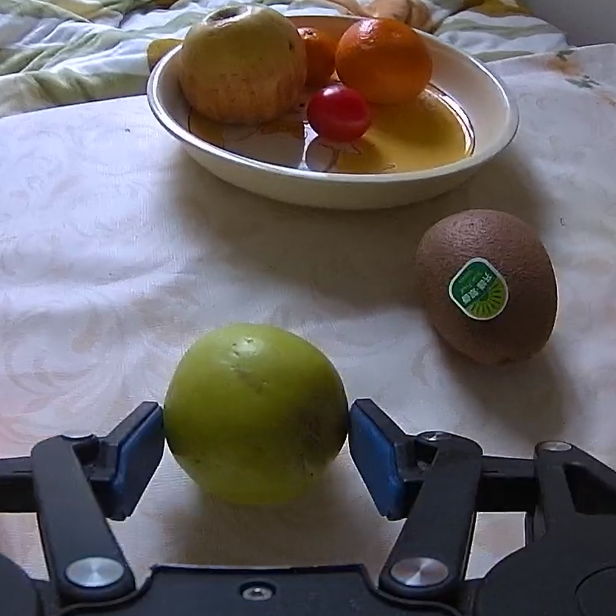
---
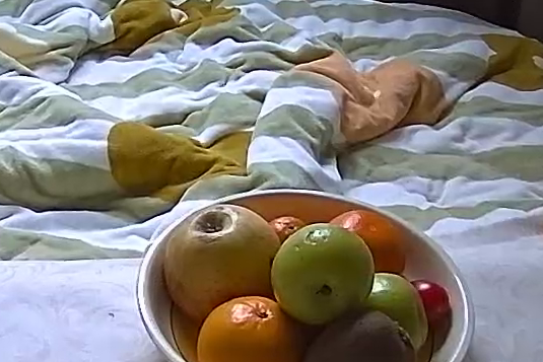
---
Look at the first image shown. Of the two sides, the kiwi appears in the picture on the right.
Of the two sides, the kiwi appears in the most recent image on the right.
